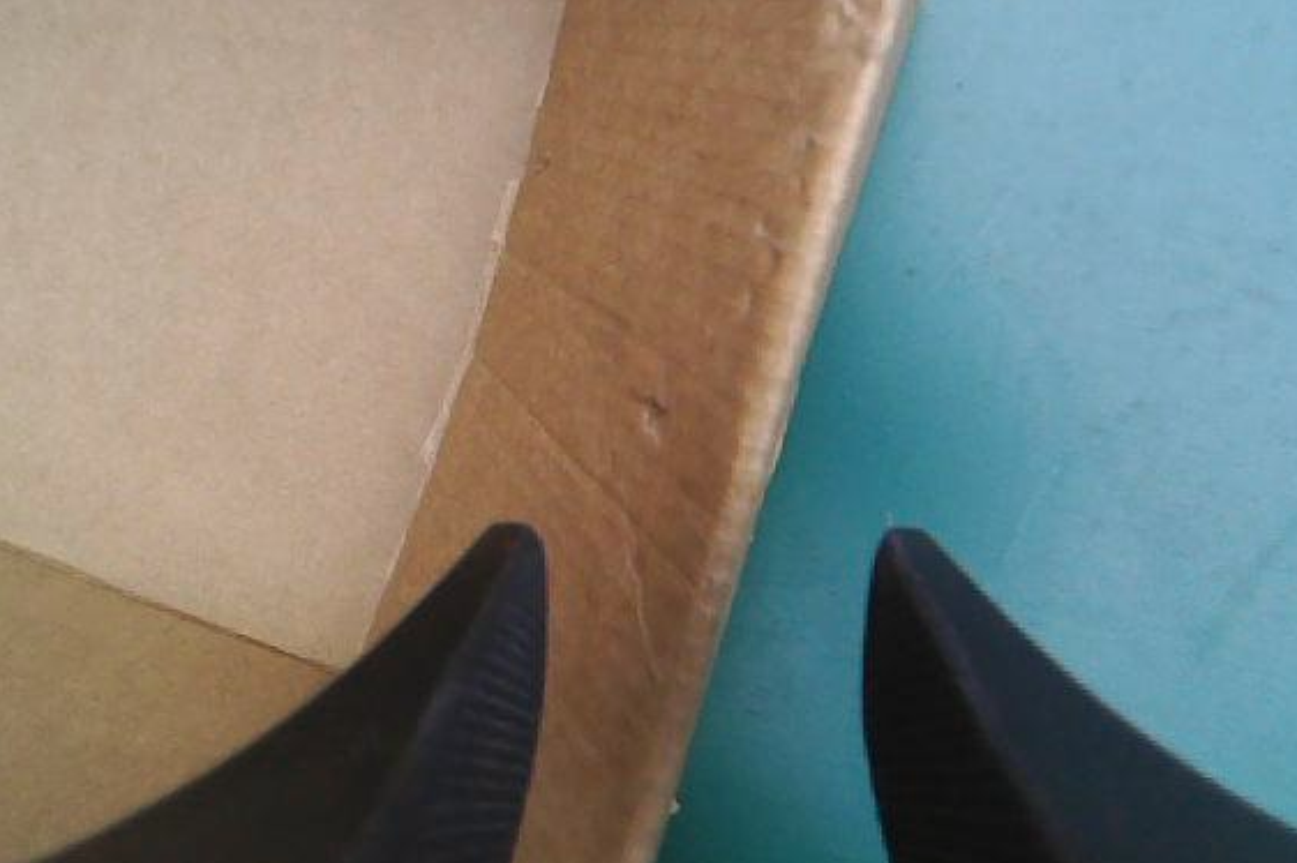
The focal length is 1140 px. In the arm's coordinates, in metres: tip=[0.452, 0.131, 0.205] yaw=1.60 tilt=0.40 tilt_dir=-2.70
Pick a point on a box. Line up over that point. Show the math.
Box: at (405, 188)
Spot straight below the gripper: (713, 592)
Offset right in the picture ≈ -0.083 m
Offset up in the picture ≈ 0.057 m
Picture right, in the arm's axes = (cos(yaw), sin(yaw)) = (cos(1.60), sin(1.60)) = (-0.029, 1.000)
Picture up, in the arm's axes = (-sin(yaw), cos(yaw)) = (-1.000, -0.029)
Move = offset right · picture right + offset up · picture up = -0.083 · (-0.029, 1.000) + 0.057 · (-1.000, -0.029) = (-0.055, -0.085) m
Goal = tip + move = (0.452, 0.131) + (-0.055, -0.085) = (0.397, 0.046) m
Distance to move = √((-0.055)² + (-0.085)²) = 0.101 m
Lined up before moving (within 0.02 m)? 0.101 ≥ 0.02, so no
